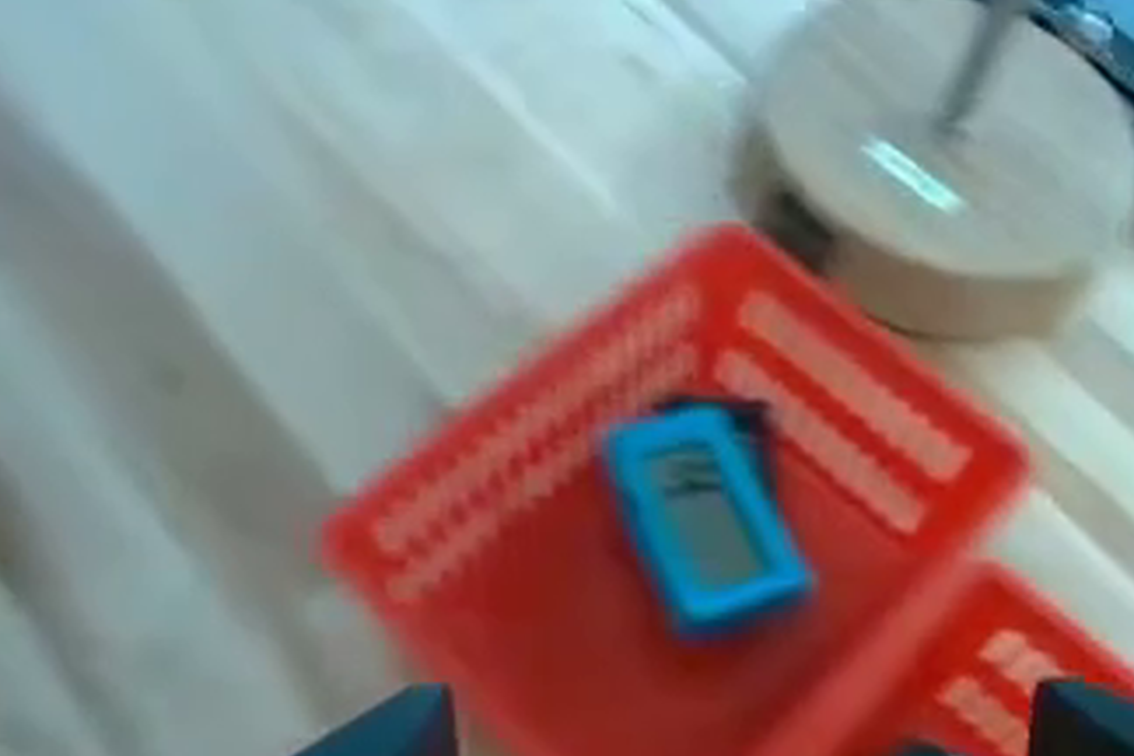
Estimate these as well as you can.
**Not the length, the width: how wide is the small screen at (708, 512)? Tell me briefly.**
3.9 cm wide.

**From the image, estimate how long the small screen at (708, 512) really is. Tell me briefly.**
Estimated 6.5 cm.

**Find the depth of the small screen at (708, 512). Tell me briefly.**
Maybe 29.7 cm.

